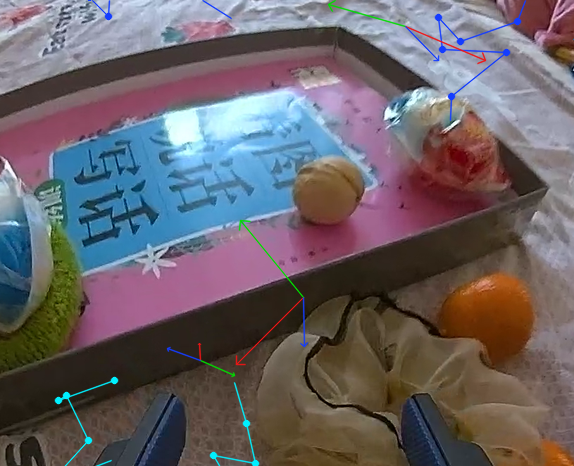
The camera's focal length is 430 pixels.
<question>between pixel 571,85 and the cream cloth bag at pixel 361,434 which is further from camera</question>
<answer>Pixel 571,85.</answer>
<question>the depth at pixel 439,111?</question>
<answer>20.1 cm.</answer>
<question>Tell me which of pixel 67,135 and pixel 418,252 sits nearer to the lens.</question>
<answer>Pixel 418,252.</answer>
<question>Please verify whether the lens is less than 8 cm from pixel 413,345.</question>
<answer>No.</answer>
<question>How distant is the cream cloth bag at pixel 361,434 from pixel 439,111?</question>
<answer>15.9 cm.</answer>
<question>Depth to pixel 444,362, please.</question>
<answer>12.7 cm.</answer>
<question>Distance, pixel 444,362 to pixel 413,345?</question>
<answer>1.2 cm.</answer>
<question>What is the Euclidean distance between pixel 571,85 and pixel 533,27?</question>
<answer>18.1 cm.</answer>
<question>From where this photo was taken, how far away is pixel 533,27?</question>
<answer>55.0 cm.</answer>
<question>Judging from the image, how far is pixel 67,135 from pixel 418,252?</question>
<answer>23.0 cm.</answer>
